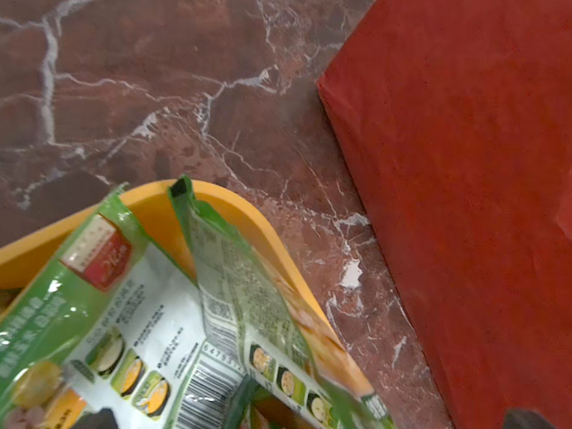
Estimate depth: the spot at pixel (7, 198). 22.8 centimetres
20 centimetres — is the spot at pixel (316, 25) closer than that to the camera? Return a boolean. false
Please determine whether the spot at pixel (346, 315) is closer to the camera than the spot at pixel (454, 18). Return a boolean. false
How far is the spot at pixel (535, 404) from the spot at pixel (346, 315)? 11.3 centimetres
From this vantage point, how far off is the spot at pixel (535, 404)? 20.2 centimetres
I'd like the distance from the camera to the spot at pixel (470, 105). 17.9 centimetres
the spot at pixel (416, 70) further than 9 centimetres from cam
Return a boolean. true
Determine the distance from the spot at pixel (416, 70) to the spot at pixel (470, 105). 4.0 centimetres
